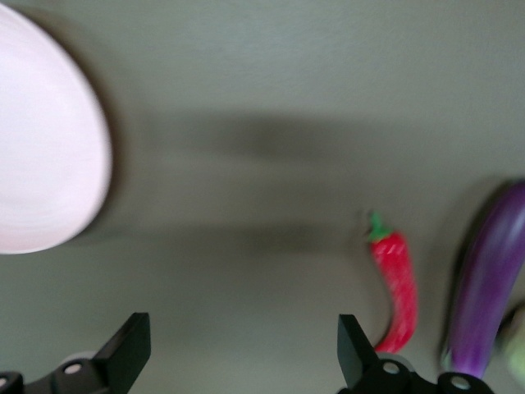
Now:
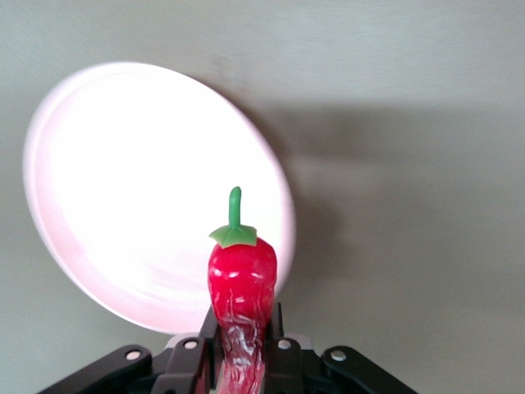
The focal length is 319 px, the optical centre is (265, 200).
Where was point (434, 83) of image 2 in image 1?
[219, 27]
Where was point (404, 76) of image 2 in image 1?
[197, 21]
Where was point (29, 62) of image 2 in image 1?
out of view
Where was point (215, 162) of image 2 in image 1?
[49, 94]
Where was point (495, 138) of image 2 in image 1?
[268, 72]
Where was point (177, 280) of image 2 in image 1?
[28, 211]
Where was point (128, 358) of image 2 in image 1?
on the gripper
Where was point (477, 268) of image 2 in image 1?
[274, 180]
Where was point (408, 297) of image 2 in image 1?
[229, 210]
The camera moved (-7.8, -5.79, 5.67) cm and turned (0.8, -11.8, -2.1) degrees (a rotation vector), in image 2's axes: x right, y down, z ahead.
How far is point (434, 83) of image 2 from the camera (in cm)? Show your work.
Same point in image 1: (219, 27)
Lens distortion: small
Without the rotation = (219, 27) rotated by (-0.8, 11.8, 2.1) degrees = (291, 33)
Disparity in x = 291 - 434 = -143 px
Pixels from centre = 291 - 265 = 26 px
Depth = (focal length * move right - pixels from centre * move ahead) / disparity = (319 * (-7.8) - 26 * 5.67) / (-143) = (-2488.2 - 147.42) / (-143) = -2635.62 / (-143) = 18.4 cm
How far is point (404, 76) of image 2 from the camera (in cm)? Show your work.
Same point in image 1: (197, 21)
Lens distortion: small
Without the rotation = (197, 21) rotated by (-0.8, 11.8, 2.1) degrees = (270, 29)
Disparity in x = 270 - 404 = -134 px
Pixels from centre = 270 - 265 = 5 px
Depth = (focal length * move right - pixels from centre * move ahead) / disparity = (319 * (-7.8) - 5 * 5.67) / (-134) = (-2488.2 - 28.35) / (-134) = -2516.55 / (-134) = 18.8 cm
